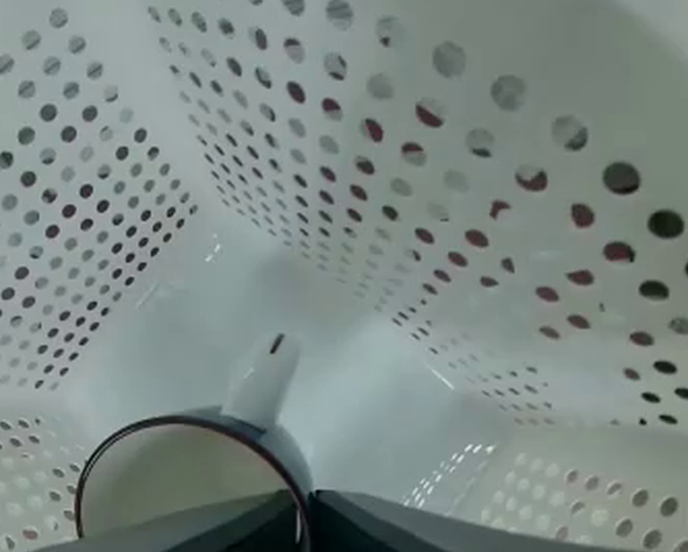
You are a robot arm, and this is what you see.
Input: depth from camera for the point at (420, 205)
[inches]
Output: roughly 4.9 in
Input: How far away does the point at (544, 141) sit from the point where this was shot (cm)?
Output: roughly 7.6 cm
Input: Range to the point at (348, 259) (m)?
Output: roughly 0.201 m
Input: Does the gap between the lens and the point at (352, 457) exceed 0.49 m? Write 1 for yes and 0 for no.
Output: 0
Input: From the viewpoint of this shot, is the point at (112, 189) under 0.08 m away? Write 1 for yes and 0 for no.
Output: 0
